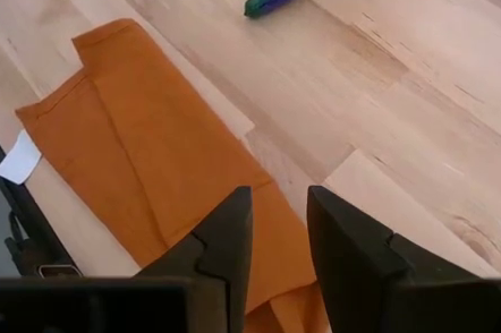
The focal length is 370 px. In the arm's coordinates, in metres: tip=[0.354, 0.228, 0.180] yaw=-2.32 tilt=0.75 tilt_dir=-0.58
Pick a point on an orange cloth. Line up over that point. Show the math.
Orange cloth: at (130, 136)
Spot straight below the gripper: (300, 250)
Gap right in the image ≈ -0.155 m
Gap up in the image ≈ 0.105 m
Image right, in the arm's axes = (cos(yaw), sin(yaw)) = (cos(-2.32), sin(-2.32)) = (-0.681, -0.732)
Image up, in the arm's axes = (-sin(yaw), cos(yaw)) = (0.732, -0.681)
Move = gap right * image right + gap up * image up = -0.155 * (-0.681, -0.732) + 0.105 * (0.732, -0.681) = (0.182, 0.042) m
Target = tip + move = (0.354, 0.228) + (0.182, 0.042) = (0.536, 0.270) m
Distance to move = sqrt(0.182^2 + 0.042^2) = 0.187 m
Already lined up (within 0.02 m)? 0.187 >= 0.02, so no
